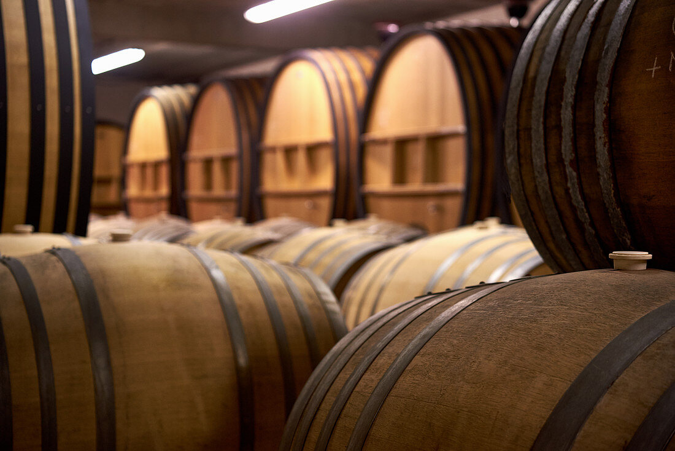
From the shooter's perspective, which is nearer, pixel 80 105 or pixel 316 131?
pixel 80 105

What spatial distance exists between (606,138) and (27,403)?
4.10 feet

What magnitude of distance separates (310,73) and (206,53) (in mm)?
9422

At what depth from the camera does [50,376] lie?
4.70 ft

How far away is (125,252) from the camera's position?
1749 millimetres

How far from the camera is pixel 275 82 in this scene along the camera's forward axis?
20.1 feet

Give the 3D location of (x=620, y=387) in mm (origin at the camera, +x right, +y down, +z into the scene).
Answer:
(328, 188, 809)

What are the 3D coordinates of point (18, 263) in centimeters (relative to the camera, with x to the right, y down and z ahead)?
(-76, 9, 167)

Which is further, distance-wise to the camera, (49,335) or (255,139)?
(255,139)

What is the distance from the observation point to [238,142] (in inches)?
255

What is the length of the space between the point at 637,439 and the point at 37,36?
2.80 metres

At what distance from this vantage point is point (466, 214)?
4176 mm

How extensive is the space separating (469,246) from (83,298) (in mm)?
1573

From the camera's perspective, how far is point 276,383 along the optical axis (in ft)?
5.46

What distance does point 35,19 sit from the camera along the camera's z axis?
112 inches

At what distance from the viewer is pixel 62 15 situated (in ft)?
9.61

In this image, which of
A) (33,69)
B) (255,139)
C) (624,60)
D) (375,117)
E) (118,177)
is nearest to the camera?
(624,60)

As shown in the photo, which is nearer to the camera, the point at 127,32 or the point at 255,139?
the point at 255,139

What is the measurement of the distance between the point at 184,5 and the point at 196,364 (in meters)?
9.59

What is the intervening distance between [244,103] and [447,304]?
5.64 meters

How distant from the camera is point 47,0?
289cm

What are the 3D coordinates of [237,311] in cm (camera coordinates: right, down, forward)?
(-24, 21, 169)

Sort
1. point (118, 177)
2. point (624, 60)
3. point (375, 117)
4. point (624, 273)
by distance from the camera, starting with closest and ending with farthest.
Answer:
point (624, 273) < point (624, 60) < point (375, 117) < point (118, 177)
